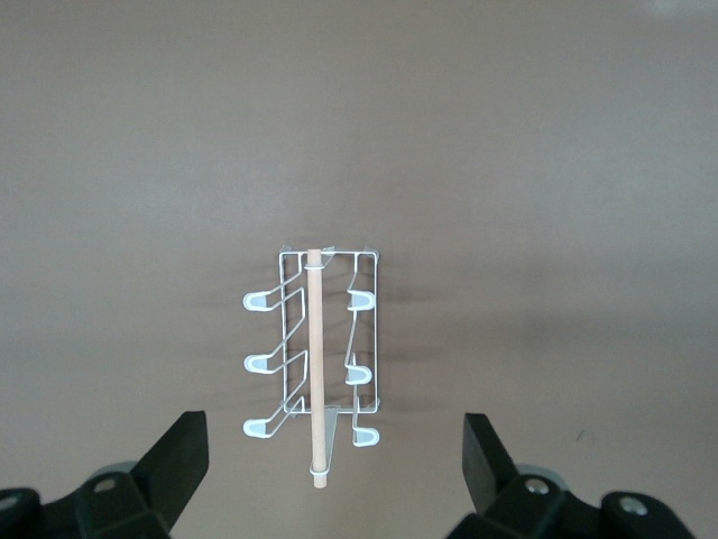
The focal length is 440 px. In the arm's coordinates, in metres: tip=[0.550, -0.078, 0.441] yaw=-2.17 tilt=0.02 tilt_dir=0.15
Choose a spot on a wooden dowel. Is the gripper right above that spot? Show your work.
Wooden dowel: pixel (315, 253)
Where the gripper would land: (360, 295)
Offset right in the image ≈ -0.038 m
Offset up in the image ≈ 0.065 m
Image right, in the arm's axes = (cos(yaw), sin(yaw)) = (cos(-2.17), sin(-2.17)) = (-0.564, -0.826)
Image up, in the arm's axes = (-sin(yaw), cos(yaw)) = (0.826, -0.564)
Move = offset right * image right + offset up * image up = -0.038 * (-0.564, -0.826) + 0.065 * (0.826, -0.564) = (0.075, -0.005) m
New position = tip + move = (0.550, -0.078) + (0.075, -0.005) = (0.625, -0.083) m
Distance to move = sqrt(0.075^2 + (-0.005)^2) = 0.075 m
Lined up (within 0.02 m)? 0.075 >= 0.02, so no
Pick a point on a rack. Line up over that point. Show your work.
Rack: pixel (297, 292)
Where the gripper would land: (360, 295)
Offset right in the image ≈ -0.085 m
Offset up in the image ≈ 0.007 m
Image right, in the arm's axes = (cos(yaw), sin(yaw)) = (cos(-2.17), sin(-2.17)) = (-0.564, -0.826)
Image up, in the arm's axes = (-sin(yaw), cos(yaw)) = (0.826, -0.564)
Move = offset right * image right + offset up * image up = -0.085 * (-0.564, -0.826) + 0.007 * (0.826, -0.564) = (0.054, 0.066) m
New position = tip + move = (0.550, -0.078) + (0.054, 0.066) = (0.604, -0.012) m
Distance to move = sqrt(0.054^2 + 0.066^2) = 0.085 m
Lined up to begin with (within 0.02 m)? 0.085 >= 0.02, so no
